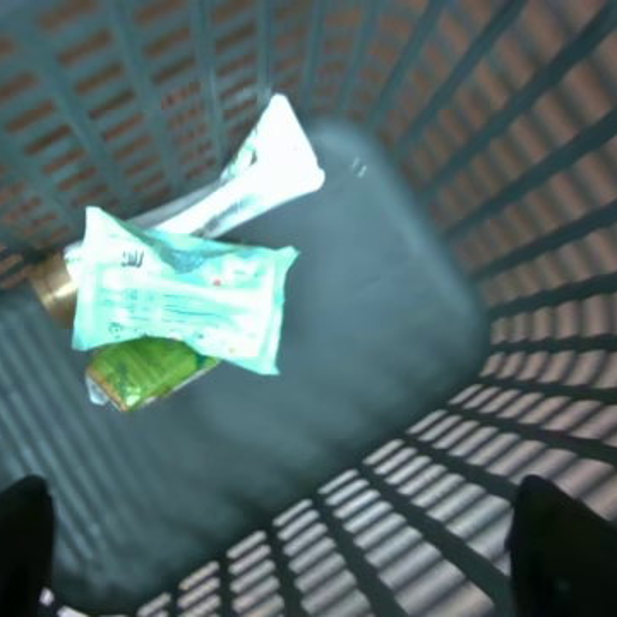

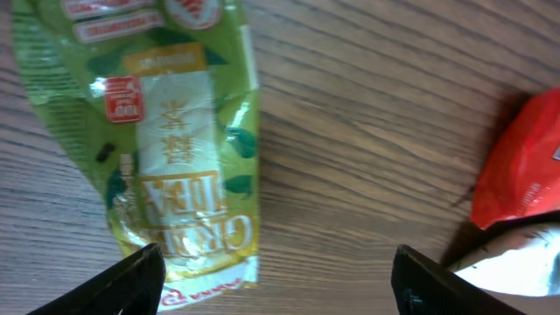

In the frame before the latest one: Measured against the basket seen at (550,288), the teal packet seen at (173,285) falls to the left in the image.
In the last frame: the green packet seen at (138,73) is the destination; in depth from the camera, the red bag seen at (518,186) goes closer
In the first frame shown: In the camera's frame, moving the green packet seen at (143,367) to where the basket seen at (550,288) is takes 0.248 m to the right, 0.049 m up and 0.014 m back.
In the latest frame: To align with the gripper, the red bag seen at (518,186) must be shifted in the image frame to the left.
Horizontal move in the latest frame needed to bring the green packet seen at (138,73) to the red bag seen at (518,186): right.
